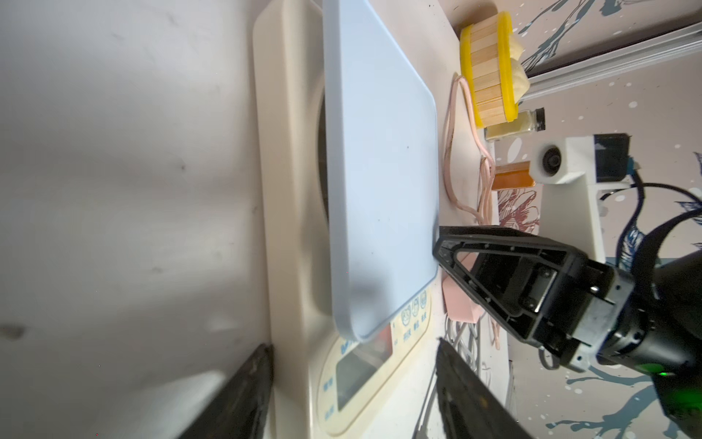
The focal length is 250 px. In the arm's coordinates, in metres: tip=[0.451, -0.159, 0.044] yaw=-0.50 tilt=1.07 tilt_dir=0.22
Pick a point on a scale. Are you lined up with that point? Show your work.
Scale: pixel (288, 220)
Spot straight below the gripper: (337, 350)
Error right in the image ≈ -0.025 m
Error up in the image ≈ 0.047 m
Image right, in the arm's axes = (cos(yaw), sin(yaw)) = (cos(-0.50), sin(-0.50)) = (0.878, -0.479)
Image up, in the arm's axes = (-sin(yaw), cos(yaw)) = (0.479, 0.878)
Move = error right × image right + error up × image up = -0.025 × (0.878, -0.479) + 0.047 × (0.479, 0.878) = (0.001, 0.053) m
Target = tip + move = (0.451, -0.159) + (0.001, 0.053) = (0.452, -0.106) m
Length of the move = √(0.001² + 0.053²) = 0.053 m
Lined up (within 0.02 m)? 0.053 ≥ 0.02, so no
